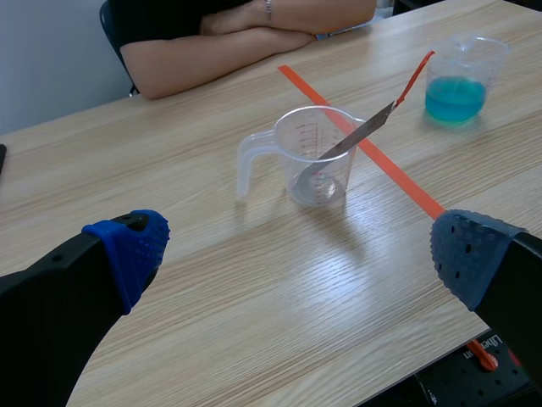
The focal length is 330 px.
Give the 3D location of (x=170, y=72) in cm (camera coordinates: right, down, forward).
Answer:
(-17.2, -23.0, 55.3)

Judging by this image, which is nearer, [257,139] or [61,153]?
[257,139]

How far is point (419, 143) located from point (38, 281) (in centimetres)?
46.3

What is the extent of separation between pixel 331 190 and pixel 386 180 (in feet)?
0.278

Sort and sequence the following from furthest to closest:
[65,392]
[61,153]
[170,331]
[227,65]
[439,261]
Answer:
[227,65]
[61,153]
[170,331]
[439,261]
[65,392]

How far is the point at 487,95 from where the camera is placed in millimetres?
451

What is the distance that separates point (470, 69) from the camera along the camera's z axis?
432 mm

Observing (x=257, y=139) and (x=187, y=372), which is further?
(x=257, y=139)

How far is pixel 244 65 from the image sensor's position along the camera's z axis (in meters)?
0.628

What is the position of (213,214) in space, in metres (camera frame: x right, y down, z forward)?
(-0.073, 0.005, 0.405)

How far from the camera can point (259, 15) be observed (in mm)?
624

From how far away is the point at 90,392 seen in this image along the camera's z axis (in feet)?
0.943

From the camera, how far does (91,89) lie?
0.757 m

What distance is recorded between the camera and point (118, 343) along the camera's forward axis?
1.026 ft

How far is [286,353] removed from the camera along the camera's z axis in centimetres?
29.3

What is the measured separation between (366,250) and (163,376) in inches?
8.97

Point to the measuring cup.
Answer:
[318,156]

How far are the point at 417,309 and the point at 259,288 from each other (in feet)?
0.492
